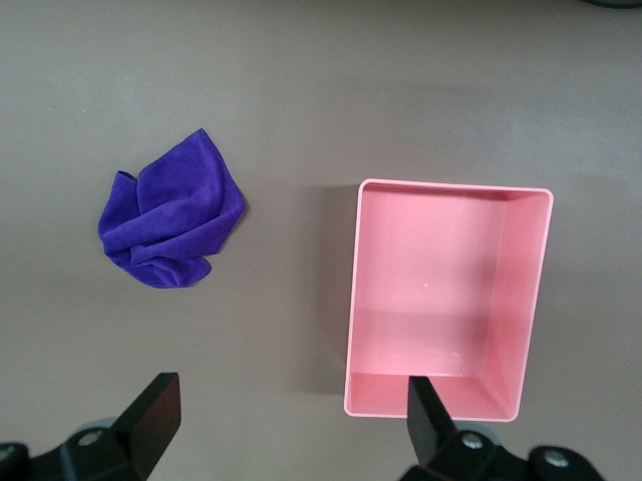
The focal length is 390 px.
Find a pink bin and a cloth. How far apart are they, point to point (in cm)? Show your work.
Pink bin: pixel (448, 256), depth ≈ 58.2 cm
Cloth: pixel (171, 217), depth ≈ 54.5 cm
Offset across the image ≈ 40.6 cm
Depth offset = 58.2 - 54.5 = 3.7 cm
Total distance = sqrt(offset across the image^2 + depth offset^2) = sqrt(40.6^2 + 3.7^2) = 40.8 cm
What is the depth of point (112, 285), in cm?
59.4
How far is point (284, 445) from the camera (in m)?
0.64
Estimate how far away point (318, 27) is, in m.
0.53
